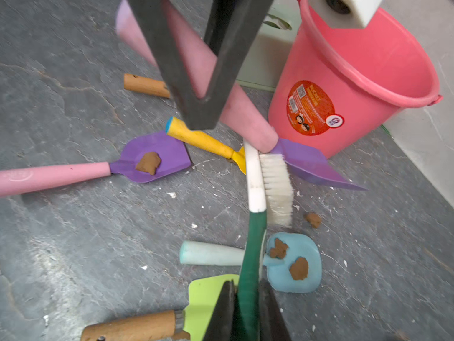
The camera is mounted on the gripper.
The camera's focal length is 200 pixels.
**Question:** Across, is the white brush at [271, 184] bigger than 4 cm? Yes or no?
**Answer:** no

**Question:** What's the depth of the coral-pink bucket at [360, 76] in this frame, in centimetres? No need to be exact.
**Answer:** 20 cm.

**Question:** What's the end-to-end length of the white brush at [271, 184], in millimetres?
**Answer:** About 44 mm, I think.

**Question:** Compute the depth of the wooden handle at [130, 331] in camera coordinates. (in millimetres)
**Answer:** Estimated at 187 mm.

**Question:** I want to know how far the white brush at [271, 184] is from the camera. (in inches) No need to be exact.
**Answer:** 5 in.

